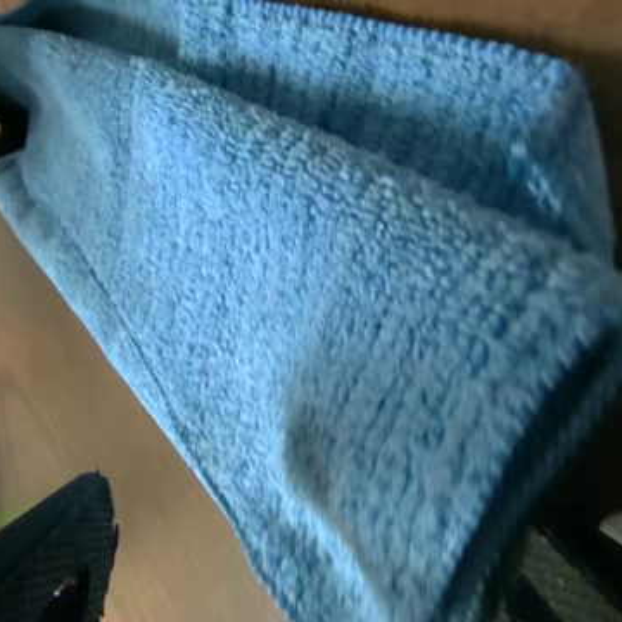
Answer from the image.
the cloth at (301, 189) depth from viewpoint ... 10.4 cm
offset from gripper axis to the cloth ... 0.2 cm right, 4.8 cm up
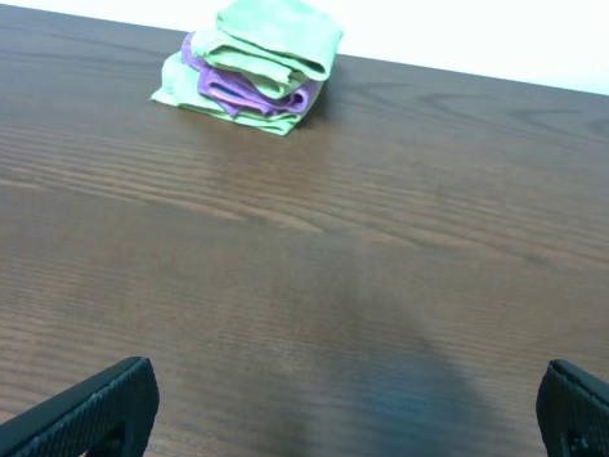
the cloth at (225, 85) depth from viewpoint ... 38.1 cm
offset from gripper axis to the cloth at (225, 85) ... 10.8 cm left, 2.5 cm up
